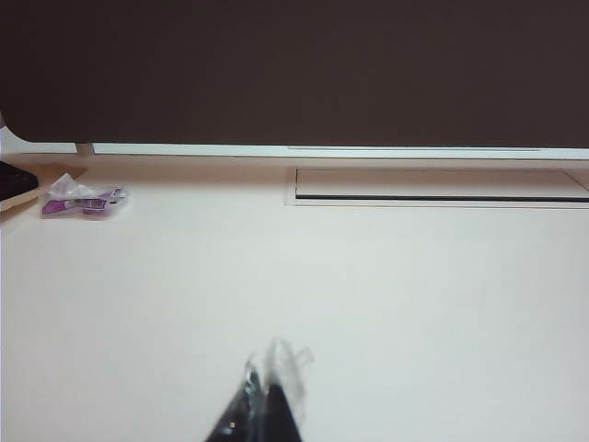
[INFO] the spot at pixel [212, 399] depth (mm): 266
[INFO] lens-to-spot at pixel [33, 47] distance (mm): 525
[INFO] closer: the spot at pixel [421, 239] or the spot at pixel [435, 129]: spot at pixel [421, 239]
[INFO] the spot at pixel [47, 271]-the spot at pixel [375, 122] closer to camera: spot at pixel [47, 271]
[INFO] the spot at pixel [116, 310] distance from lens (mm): 337
